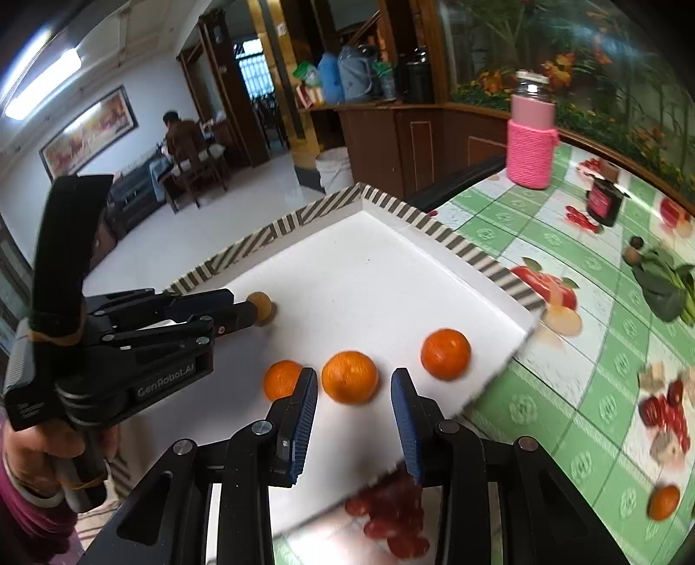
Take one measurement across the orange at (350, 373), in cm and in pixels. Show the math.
Actual span: about 3.1 cm
Endpoints: (350, 351), (350, 403)
Span in pixels = 403 - 351 = 52 px
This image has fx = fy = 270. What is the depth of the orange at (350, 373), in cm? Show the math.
Distance from the camera = focal length * actual span / span in pixels = 270 * 3.1 / 52 = 16.1 cm
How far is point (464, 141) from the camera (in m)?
1.04
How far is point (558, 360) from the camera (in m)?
0.16
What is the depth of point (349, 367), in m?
0.15
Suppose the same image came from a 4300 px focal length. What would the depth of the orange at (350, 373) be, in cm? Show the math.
Distance from the camera = focal length * actual span / span in pixels = 4300 * 3.1 / 52 = 256.3 cm
